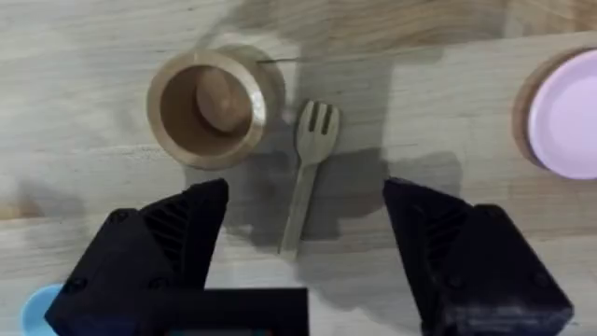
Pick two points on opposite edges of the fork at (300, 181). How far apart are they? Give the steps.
Physical size ≈ 11.1 cm
Edges: (279, 253), (325, 103)
Size in pixels = √((325 − 279)² + (253 − 103)²) = 157 px
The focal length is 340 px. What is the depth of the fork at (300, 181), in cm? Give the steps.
Depth = focal length × physical size ÷ size in pixels = 340 × 11.1 ÷ 157 = 24.0 cm
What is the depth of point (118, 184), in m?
0.235
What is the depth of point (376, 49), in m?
0.211
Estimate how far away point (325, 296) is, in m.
0.257
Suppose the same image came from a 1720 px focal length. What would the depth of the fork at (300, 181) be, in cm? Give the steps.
Depth = focal length × physical size ÷ size in pixels = 1720 × 11.1 ÷ 157 = 121.6 cm
